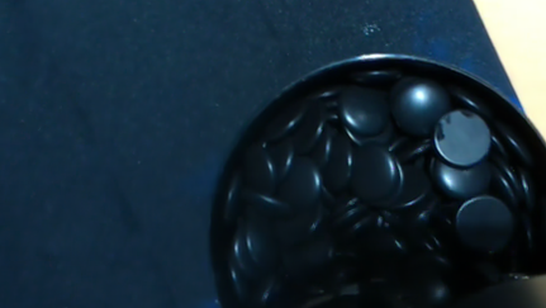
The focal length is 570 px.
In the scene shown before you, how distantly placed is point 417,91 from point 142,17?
0.421ft

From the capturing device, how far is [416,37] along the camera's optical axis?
24.6 cm

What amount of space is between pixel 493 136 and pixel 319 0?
0.099m

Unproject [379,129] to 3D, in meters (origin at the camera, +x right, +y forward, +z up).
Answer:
(0.039, 0.208, 0.009)

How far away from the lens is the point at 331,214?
0.212 metres

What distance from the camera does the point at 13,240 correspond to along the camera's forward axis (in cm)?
26.8

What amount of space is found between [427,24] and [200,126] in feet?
0.360

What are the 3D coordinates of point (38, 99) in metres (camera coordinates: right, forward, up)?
(-0.103, 0.265, 0.024)

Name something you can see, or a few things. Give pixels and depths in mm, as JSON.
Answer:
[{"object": "round black bowl", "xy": [241, 180], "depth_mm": 212}]

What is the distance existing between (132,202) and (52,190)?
0.116 ft

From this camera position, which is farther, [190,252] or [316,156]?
[190,252]

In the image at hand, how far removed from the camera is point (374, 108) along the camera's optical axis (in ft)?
0.687

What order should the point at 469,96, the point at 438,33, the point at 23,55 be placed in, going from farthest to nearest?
the point at 23,55
the point at 438,33
the point at 469,96

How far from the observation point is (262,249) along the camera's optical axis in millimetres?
213

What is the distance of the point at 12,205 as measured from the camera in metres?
0.268

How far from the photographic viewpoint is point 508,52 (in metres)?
0.241

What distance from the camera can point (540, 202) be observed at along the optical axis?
198mm

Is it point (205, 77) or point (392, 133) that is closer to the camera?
point (392, 133)
